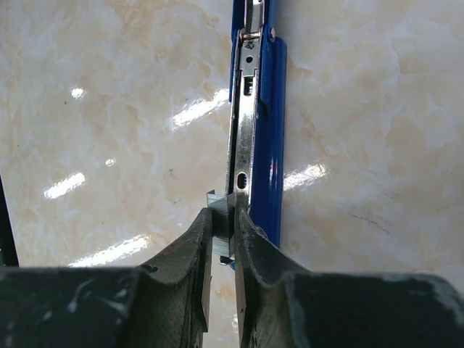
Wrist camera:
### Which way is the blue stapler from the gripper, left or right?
Right.

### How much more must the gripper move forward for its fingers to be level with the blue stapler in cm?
About 7.1 centimeters.

